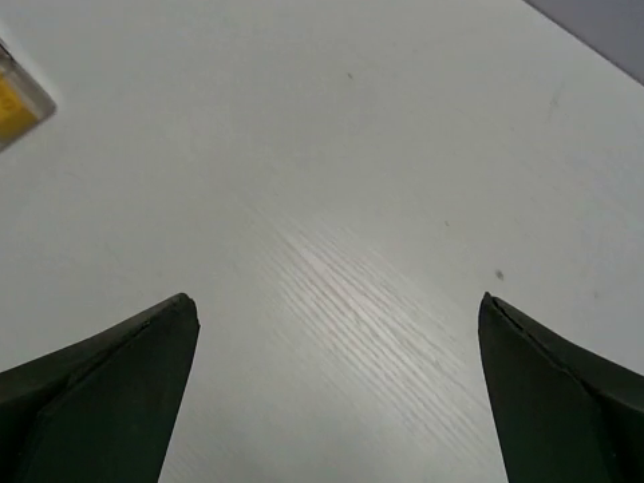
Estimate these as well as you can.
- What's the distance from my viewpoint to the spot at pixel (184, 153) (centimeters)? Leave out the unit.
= 43.5
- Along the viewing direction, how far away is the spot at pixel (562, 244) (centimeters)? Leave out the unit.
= 39.1
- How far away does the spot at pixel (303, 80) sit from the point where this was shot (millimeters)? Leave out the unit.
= 451
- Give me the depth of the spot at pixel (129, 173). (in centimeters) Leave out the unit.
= 43.2
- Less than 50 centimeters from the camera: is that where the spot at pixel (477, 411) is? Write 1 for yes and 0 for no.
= 1
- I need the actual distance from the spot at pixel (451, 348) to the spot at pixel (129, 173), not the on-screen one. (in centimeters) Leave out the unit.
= 28.7
